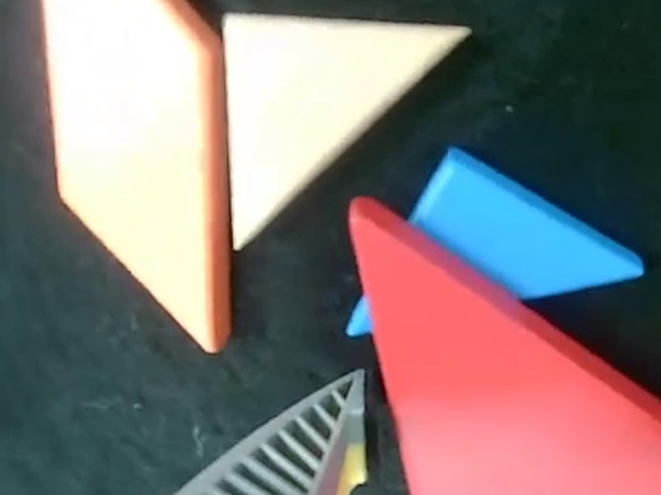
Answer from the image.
**Question:** If the picture were flipped upside down, would the orange parallelogram be above the red triangle located at <539, 456>?
**Answer:** no

**Question:** If this image had been mistakenly mirrored left-to-right, on which side of the tan triangle located at <309, 81> would the orange parallelogram appear, left or right?
**Answer:** right

**Question:** If the arm must approach the red triangle located at <539, 456> from the side without crossing over the orange parallelogram in the image, should it come from the left or right?
**Answer:** right

**Question:** From the camera's view, the space between the tan triangle located at <309, 81> and the pale blue triangle located at <533, 249> lies on which side of the pale blue triangle located at <533, 249>, left or right?
**Answer:** left

**Question:** When a scanner sweeps this picture from top to bottom, does it reach the pale blue triangle located at <533, 249> later than the red triangle located at <539, 456>?
**Answer:** no

